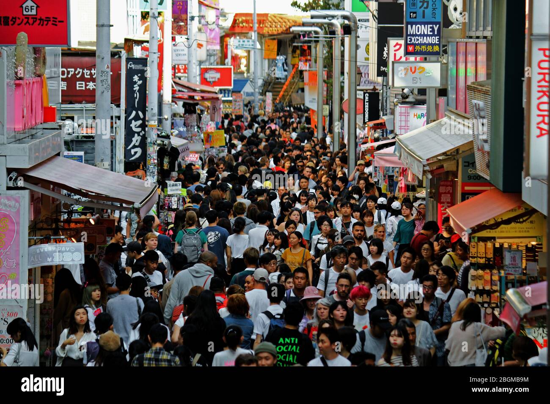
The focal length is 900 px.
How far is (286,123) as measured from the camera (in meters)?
57.2

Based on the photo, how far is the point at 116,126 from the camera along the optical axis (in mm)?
18359

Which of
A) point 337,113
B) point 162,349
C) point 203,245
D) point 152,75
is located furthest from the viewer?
point 337,113

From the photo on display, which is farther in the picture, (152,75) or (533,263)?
(152,75)

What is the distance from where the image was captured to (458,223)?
39.3 ft

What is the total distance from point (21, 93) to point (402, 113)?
1326 centimetres

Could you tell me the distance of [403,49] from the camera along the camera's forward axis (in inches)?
895

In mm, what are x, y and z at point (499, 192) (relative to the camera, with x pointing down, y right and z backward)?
(-126, 3101, -12469)

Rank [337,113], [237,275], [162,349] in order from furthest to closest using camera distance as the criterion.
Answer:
1. [337,113]
2. [237,275]
3. [162,349]

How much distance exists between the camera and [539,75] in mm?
9289

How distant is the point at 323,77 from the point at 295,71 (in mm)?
29748

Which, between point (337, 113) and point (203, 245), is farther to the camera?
point (337, 113)

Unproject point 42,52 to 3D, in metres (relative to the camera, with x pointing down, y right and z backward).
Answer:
(-2.13, -3.30, -12.84)

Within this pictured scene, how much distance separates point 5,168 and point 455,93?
10782 mm

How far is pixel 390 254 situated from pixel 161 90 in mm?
13555

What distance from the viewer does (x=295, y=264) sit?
1226cm

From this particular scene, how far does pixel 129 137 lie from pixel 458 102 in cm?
667

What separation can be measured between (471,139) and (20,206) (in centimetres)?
790

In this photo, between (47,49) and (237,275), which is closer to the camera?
(237,275)

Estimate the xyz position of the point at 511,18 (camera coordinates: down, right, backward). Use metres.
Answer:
(-2.36, 3.03, -11.56)

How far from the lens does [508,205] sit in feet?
38.3

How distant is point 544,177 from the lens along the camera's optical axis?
9.44 m

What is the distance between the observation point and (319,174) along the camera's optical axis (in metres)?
24.6
